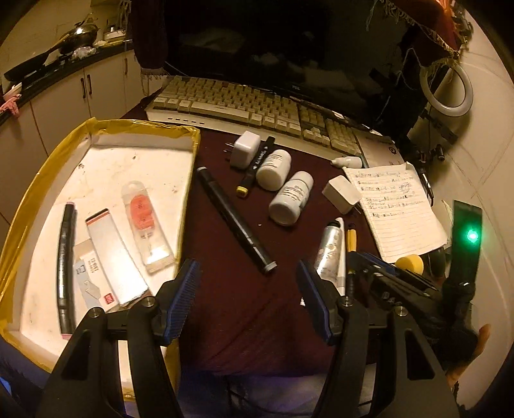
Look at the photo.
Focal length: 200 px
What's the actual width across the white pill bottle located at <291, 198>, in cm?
3.2 centimeters

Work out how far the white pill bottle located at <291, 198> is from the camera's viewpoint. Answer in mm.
203 millimeters

